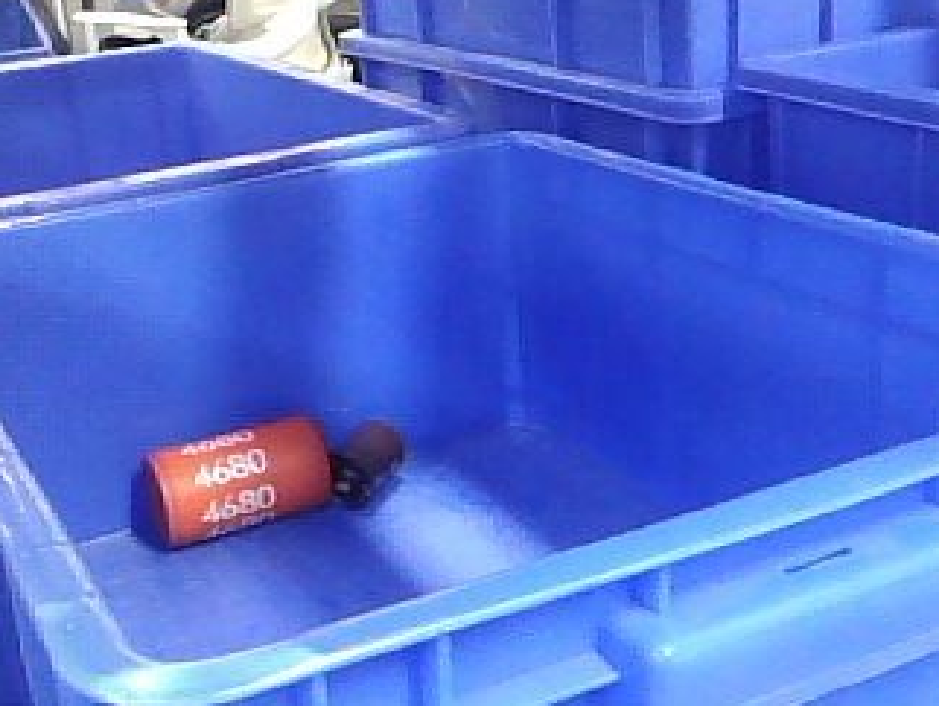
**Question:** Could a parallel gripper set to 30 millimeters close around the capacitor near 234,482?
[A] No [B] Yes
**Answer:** A

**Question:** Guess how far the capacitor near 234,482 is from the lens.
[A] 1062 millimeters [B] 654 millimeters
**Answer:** B

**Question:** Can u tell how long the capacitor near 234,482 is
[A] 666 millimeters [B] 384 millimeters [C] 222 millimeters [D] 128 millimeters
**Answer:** D

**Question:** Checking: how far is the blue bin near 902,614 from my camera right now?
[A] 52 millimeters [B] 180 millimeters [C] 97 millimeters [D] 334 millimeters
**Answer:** D

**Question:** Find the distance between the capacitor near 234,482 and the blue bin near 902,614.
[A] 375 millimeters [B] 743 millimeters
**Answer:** A

